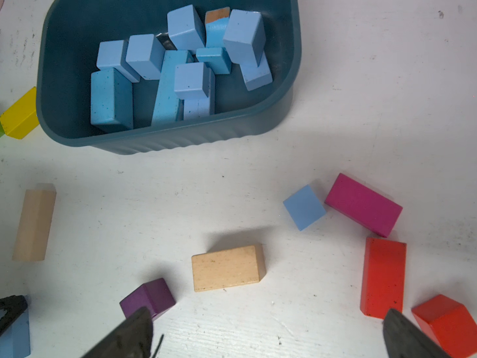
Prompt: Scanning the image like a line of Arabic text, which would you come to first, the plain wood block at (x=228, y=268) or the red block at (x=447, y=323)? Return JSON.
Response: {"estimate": "the red block"}

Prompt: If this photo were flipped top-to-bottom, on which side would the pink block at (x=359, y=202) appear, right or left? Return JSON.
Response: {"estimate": "right"}

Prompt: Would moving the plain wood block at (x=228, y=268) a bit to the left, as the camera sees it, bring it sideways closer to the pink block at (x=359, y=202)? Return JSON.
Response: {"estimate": "no"}

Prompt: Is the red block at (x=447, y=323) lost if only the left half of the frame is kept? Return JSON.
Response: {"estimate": "yes"}

